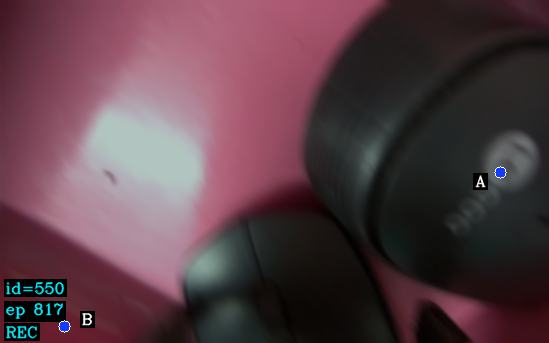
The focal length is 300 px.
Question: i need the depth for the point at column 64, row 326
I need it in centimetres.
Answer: Around 10.9 centimeters.

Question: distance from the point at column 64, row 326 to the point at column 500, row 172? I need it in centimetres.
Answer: Around 13.4 centimeters.

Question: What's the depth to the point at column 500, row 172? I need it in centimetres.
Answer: Around 5.5 centimeters.

